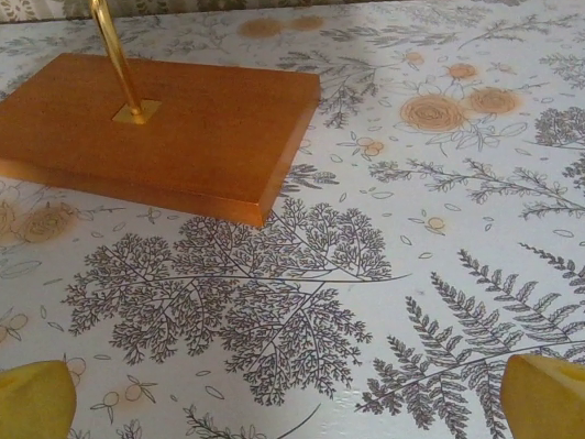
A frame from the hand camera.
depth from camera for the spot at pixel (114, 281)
20.8 centimeters.
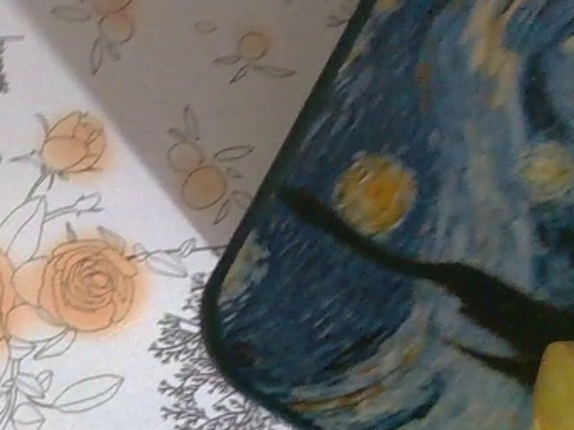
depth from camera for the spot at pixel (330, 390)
11.8 centimeters.
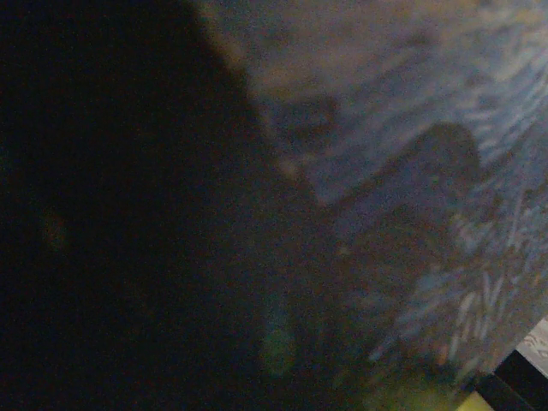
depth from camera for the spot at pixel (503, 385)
14.3 centimeters.
